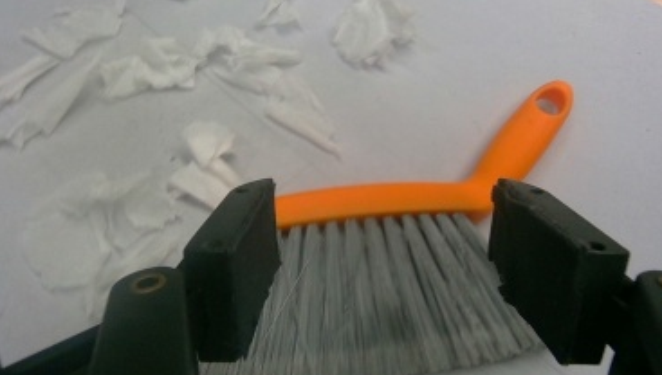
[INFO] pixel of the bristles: (392, 276)
